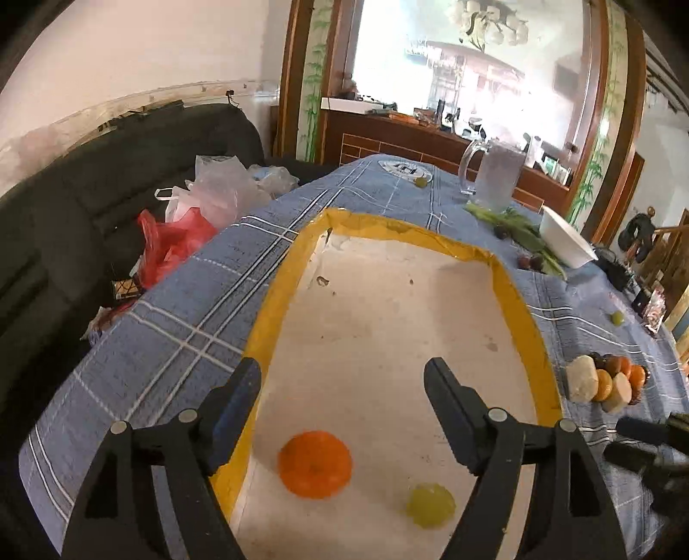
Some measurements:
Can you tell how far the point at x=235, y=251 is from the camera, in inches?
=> Around 9.2 in.
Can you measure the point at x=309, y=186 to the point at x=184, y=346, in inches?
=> Around 12.0 in.
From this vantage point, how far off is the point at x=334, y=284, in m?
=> Around 0.222 m.
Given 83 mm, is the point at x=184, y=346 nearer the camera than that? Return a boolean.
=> False
